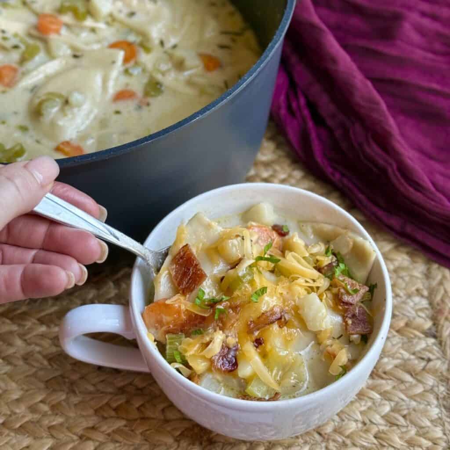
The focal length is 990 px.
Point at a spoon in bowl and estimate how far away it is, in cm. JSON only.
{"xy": [97, 228], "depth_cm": 44.2}
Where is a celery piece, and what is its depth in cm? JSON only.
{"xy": [173, 347], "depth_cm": 42.6}
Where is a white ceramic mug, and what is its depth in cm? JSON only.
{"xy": [187, 390], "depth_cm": 41.2}
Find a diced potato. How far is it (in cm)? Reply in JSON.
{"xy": [313, 312], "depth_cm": 42.5}
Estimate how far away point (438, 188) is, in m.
0.558
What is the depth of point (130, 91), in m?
0.563
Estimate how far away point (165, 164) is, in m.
0.473
